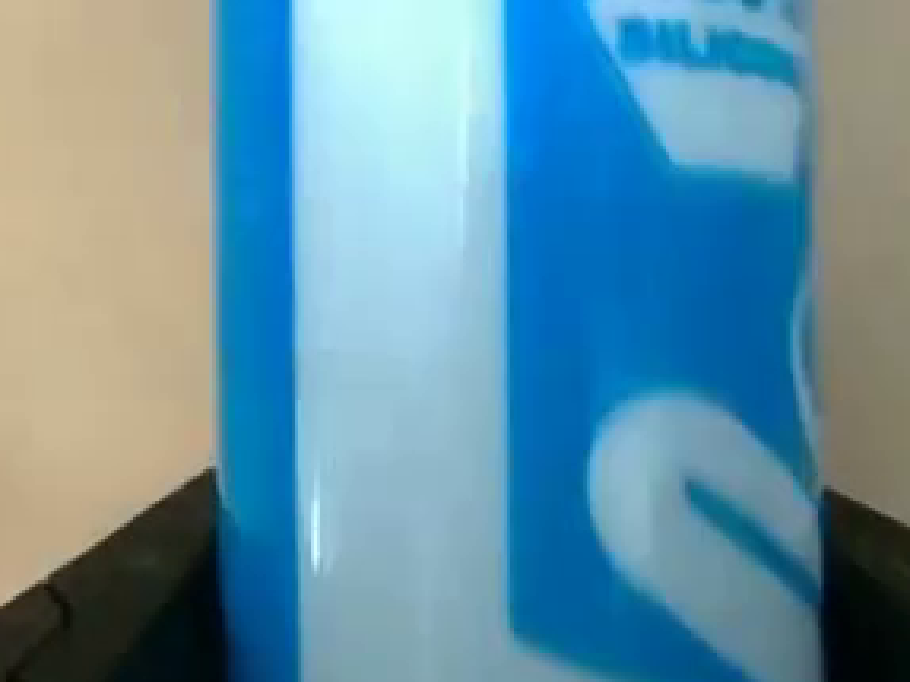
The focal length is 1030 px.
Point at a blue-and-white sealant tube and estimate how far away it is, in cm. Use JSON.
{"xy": [524, 521], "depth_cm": 6.9}
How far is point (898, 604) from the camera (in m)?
0.072
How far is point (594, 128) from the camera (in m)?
0.070
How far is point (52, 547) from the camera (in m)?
0.126
